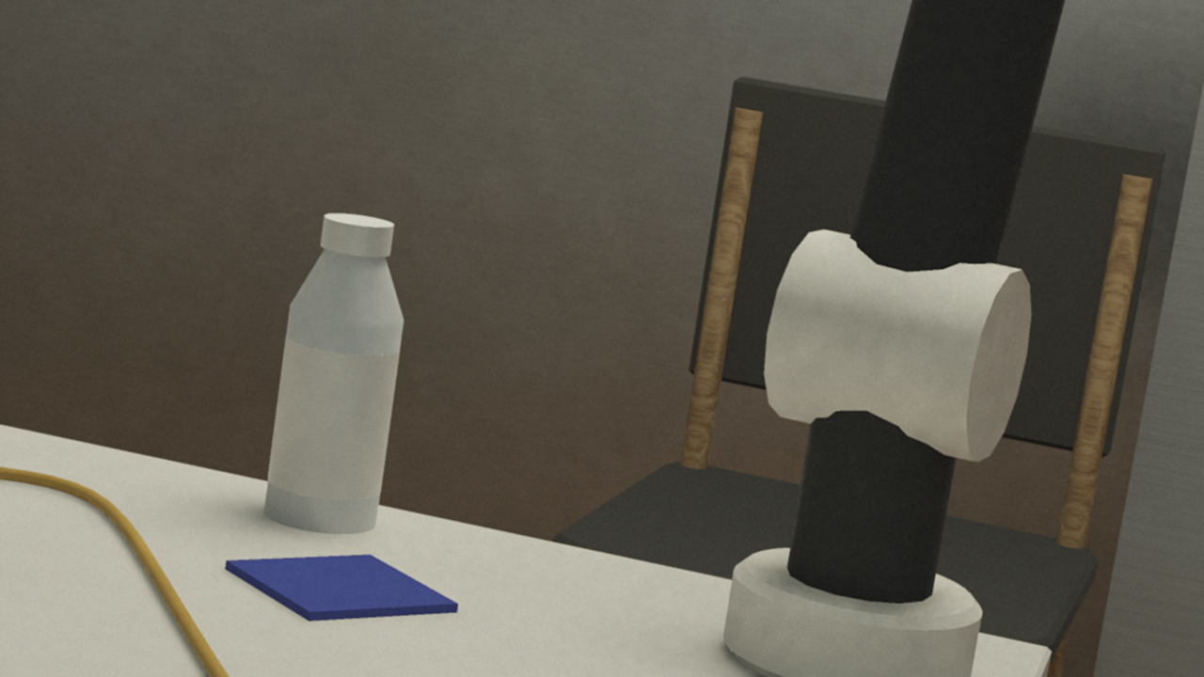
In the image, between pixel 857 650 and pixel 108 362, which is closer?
pixel 857 650

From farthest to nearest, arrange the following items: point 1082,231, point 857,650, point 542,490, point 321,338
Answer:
1. point 542,490
2. point 1082,231
3. point 321,338
4. point 857,650

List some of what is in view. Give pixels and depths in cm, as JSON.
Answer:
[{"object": "tile", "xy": [340, 587], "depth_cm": 105.7}]

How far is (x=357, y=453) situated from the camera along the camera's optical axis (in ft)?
3.760

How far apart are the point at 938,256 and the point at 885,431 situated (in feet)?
0.229

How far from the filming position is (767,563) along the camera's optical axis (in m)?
1.067

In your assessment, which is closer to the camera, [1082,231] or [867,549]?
[867,549]

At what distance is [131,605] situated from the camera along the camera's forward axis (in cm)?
100.6

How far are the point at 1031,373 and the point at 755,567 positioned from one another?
5.073 feet

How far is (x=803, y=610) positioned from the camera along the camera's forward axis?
3.343ft

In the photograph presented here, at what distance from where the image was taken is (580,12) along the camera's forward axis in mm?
3582

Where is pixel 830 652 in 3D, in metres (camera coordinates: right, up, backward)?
(0.087, -0.119, -1.016)

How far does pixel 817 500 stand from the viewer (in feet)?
3.405

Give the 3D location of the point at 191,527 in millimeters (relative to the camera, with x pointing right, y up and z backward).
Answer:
(-173, -80, -1127)

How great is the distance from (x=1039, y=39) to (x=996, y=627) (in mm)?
1255

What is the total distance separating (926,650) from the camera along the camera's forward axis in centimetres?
102.0

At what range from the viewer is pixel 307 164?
3.724 metres

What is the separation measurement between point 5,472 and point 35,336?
2.786 m
